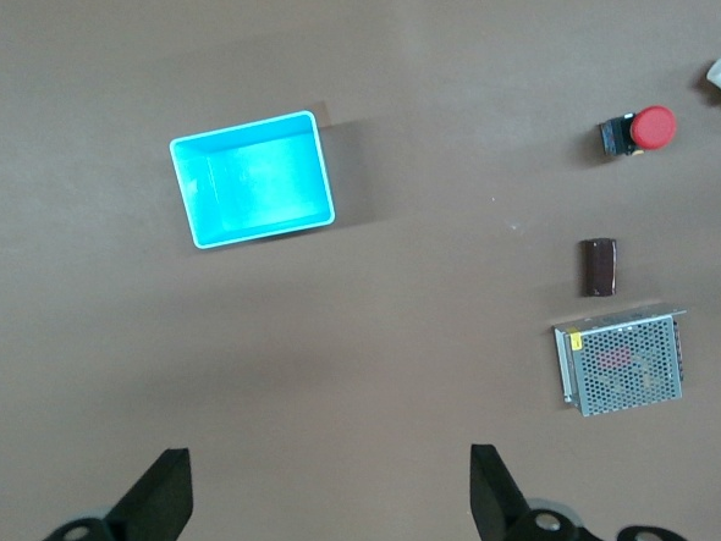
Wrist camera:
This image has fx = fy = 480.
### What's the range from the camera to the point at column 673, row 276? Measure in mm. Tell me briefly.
I'd say 522 millimeters.

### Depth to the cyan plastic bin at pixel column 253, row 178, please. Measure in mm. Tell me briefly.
The depth is 526 millimeters.

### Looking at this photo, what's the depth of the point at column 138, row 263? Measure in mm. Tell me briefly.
Roughly 550 millimeters.

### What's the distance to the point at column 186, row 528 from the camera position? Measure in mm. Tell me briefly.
Around 607 millimeters.

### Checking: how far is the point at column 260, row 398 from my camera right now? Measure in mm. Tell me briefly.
Estimated at 571 millimeters.

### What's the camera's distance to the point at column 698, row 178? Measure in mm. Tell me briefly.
It's about 503 millimeters away.

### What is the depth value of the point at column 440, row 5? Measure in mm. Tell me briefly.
488 millimeters, roughly.

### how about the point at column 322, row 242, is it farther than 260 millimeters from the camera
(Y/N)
Y

